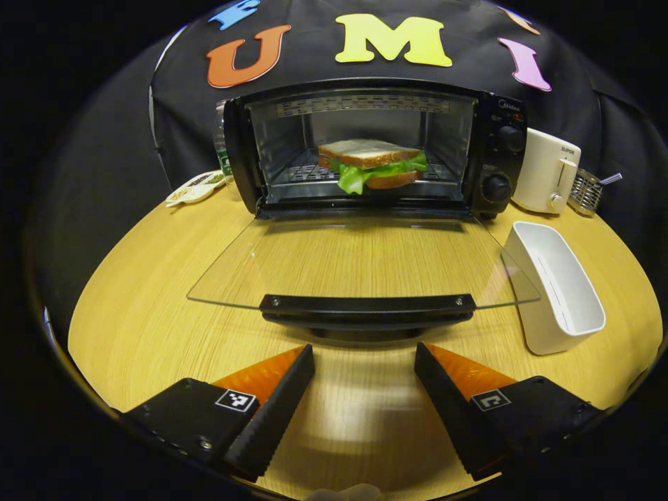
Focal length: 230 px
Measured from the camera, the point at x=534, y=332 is 0.108 m away.
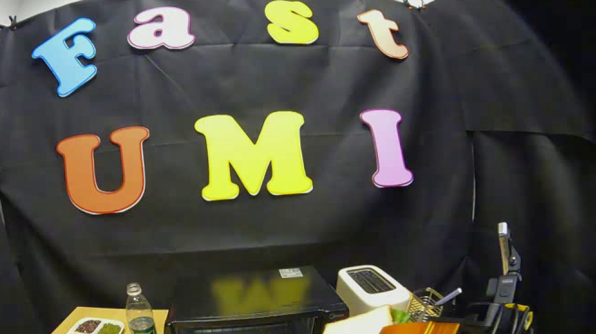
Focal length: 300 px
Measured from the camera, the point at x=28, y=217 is 0.634 m away.
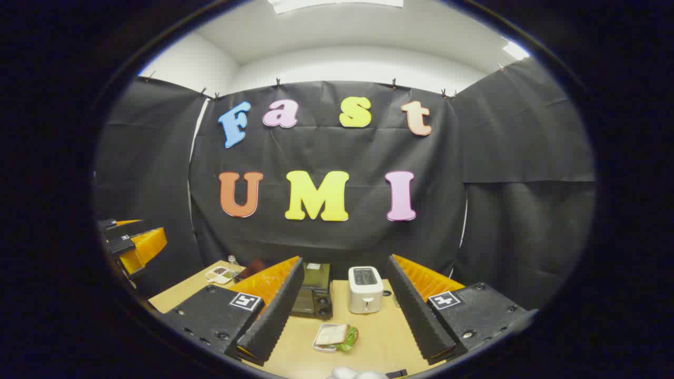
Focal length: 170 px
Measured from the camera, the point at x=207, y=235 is 0.810 m away.
